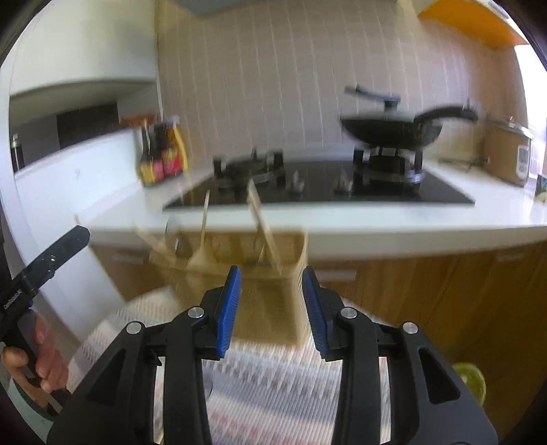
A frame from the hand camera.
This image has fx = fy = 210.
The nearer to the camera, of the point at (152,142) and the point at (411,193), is the point at (411,193).
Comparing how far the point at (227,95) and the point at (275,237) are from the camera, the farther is the point at (227,95).
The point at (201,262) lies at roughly 26cm from the camera.
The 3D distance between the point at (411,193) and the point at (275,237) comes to 32cm.
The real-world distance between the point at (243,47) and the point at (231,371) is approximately 101cm.
